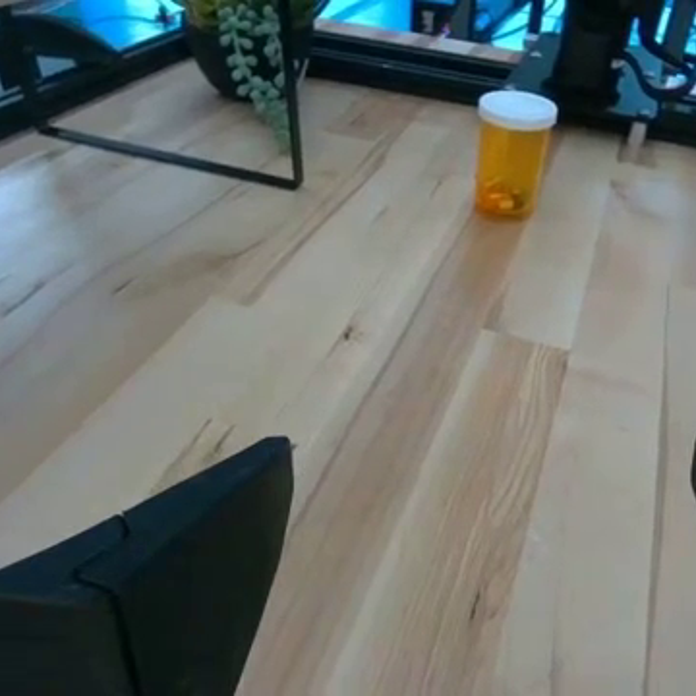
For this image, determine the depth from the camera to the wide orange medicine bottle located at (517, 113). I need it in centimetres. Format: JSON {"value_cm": 35}
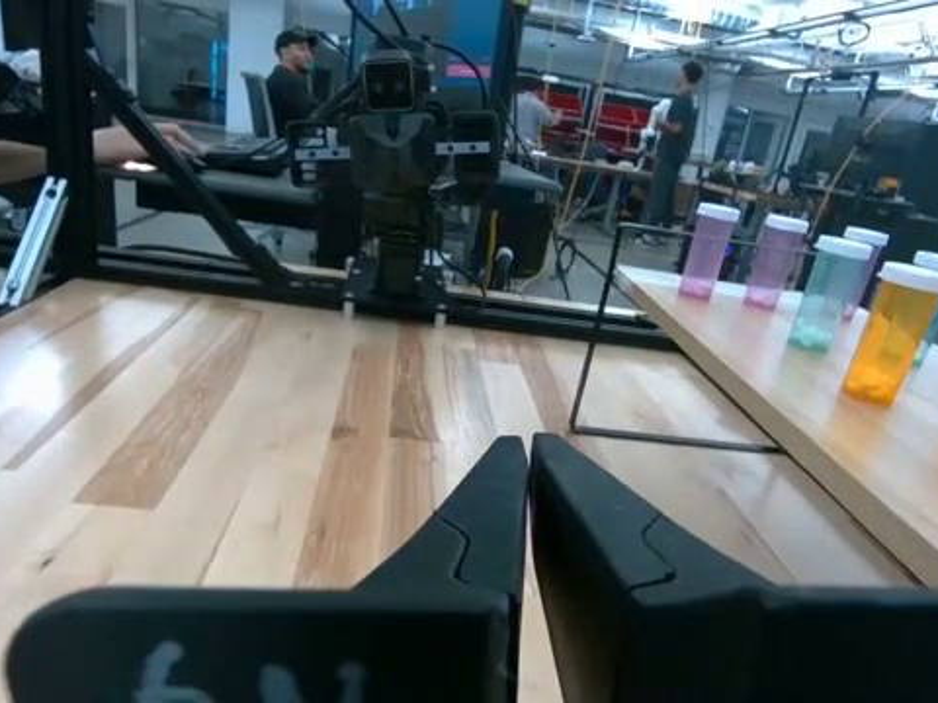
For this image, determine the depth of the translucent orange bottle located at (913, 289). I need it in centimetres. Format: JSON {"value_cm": 27}
